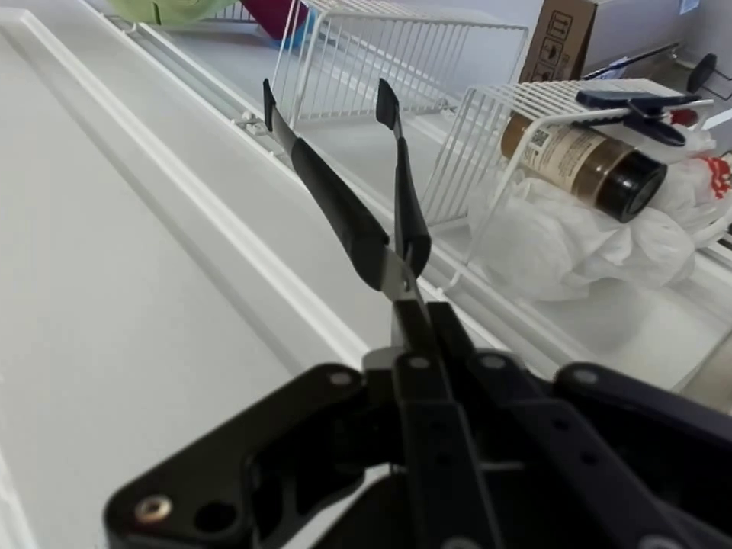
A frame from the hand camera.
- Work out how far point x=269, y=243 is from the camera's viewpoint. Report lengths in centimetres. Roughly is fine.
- That's 37 centimetres.
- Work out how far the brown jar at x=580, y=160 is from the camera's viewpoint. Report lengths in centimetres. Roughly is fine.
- Around 38 centimetres.
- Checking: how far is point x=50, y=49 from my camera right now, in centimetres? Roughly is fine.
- Point x=50, y=49 sits about 55 centimetres away.
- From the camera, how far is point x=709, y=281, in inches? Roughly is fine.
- Roughly 19 inches.
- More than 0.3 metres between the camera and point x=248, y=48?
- Yes
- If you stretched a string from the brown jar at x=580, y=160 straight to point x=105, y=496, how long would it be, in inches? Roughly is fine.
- Around 13 inches, point to point.
